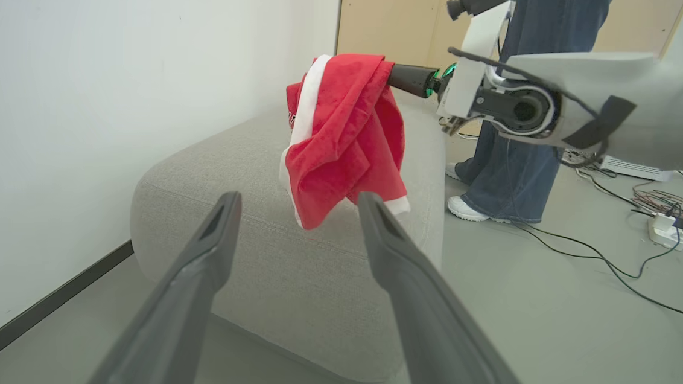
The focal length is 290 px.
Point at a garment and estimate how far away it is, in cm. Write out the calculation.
Location: (342, 156)
Edges: (334, 56), (344, 197)
Apparent size = √((344 − 334)² + (197 − 56)²) = 141 px
True size ≈ 14.8 cm
Depth = focal length × true size / apparent size = 290 × 14.8 / 141 = 30.4 cm
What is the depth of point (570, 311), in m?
0.70
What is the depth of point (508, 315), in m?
0.68
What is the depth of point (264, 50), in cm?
117.3
